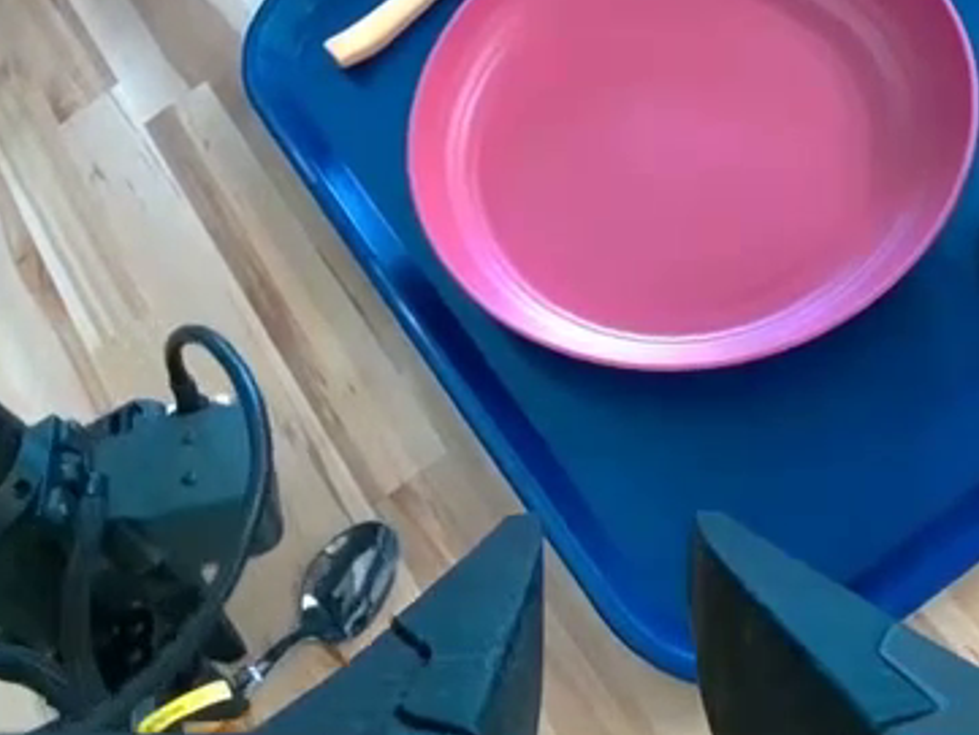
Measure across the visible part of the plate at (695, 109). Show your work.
Actual size ~ 25.0 cm
Opposite edges: (408, 139), (974, 139)
Size in the image = 974 - 408 = 566 px
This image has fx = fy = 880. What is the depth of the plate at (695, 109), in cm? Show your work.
Distance from the camera = focal length * actual size / size in the image = 880 * 25.0 / 566 = 38.9 cm
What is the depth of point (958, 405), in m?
0.364
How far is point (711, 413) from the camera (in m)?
0.385
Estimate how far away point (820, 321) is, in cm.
34.8
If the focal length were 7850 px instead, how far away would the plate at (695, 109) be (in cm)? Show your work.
Distance from the camera = focal length * actual size / size in the image = 7850 * 25.0 / 566 = 346.7 cm
